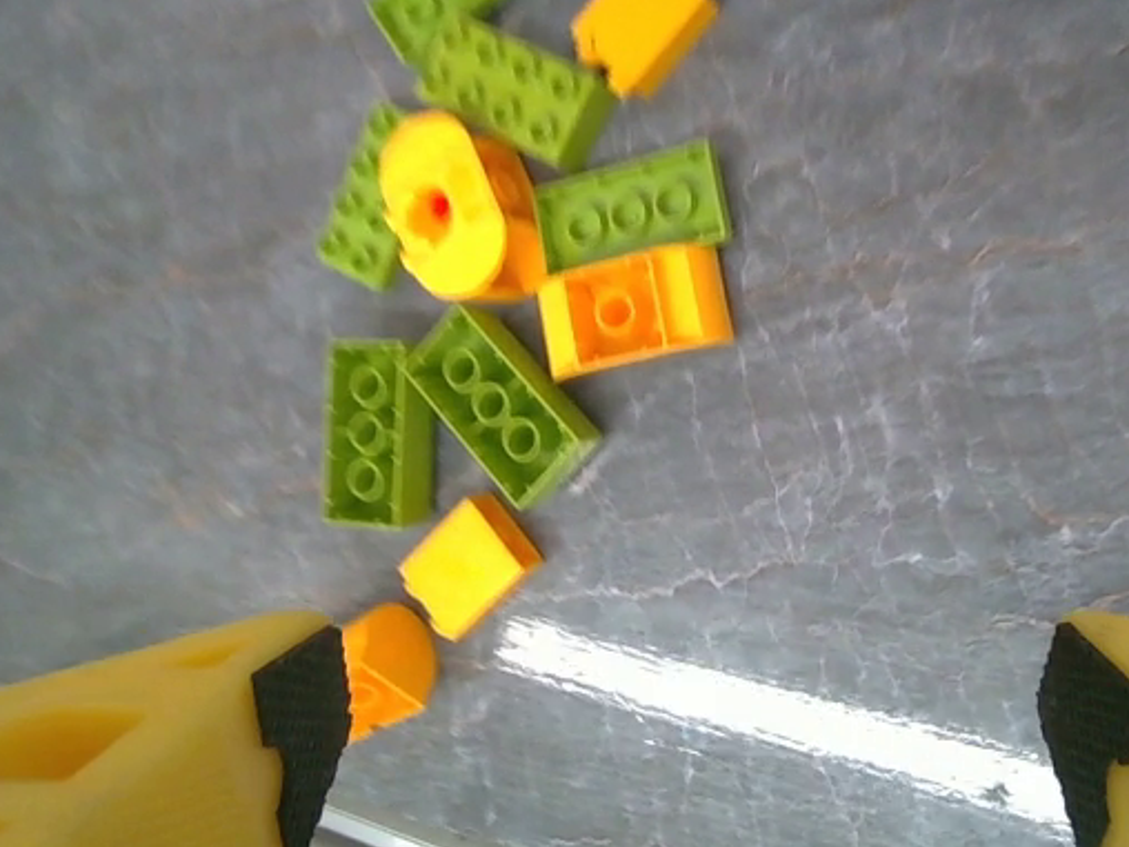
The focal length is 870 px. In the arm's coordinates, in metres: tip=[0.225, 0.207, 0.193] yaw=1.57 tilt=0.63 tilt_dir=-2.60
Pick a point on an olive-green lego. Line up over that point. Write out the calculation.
Olive-green lego: pixel (510, 87)
Spot straight below the gripper: (902, 485)
Offset right in the picture: about -0.124 m
Offset up in the picture: about 0.130 m
Picture right, in the arm's axes = (cos(yaw), sin(yaw)) = (cos(1.57), sin(1.57)) = (0.001, 1.000)
Picture up, in the arm's axes = (-sin(yaw), cos(yaw)) = (-1.000, 0.001)
Move = offset right * picture right + offset up * picture up = -0.124 * (0.001, 1.000) + 0.130 * (-1.000, 0.001) = (-0.130, -0.124) m
Goal = tip + move = (0.225, 0.207) + (-0.130, -0.124) = (0.095, 0.083) m
Length of the move = sqrt((-0.130)^2 + (-0.124)^2) = 0.180 m
Lined up already (within 0.02 m)? 0.180 >= 0.02, so no
